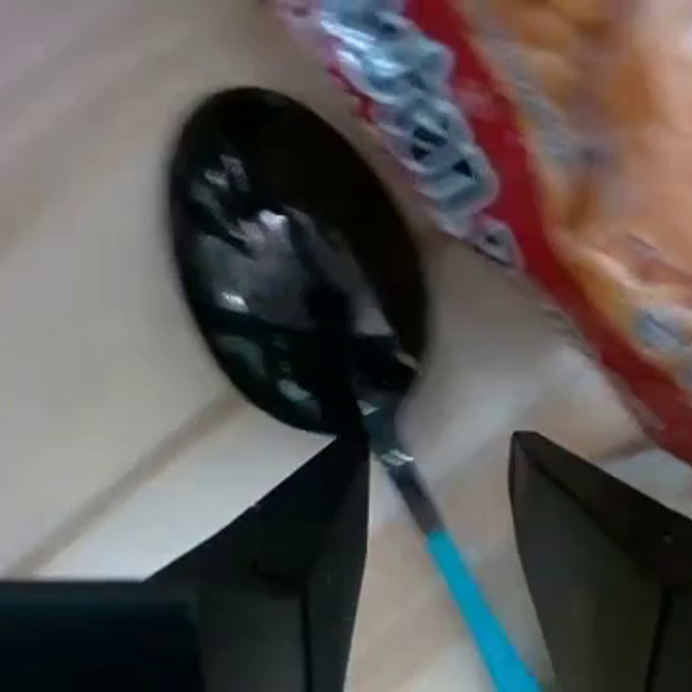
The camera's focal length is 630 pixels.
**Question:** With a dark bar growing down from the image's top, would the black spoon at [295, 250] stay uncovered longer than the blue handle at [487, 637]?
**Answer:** no

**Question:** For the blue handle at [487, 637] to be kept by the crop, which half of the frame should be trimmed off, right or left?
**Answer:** left

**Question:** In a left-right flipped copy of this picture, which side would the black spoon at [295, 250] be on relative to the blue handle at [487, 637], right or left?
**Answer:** right

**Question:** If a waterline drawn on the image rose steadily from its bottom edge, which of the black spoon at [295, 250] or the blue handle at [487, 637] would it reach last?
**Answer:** the black spoon

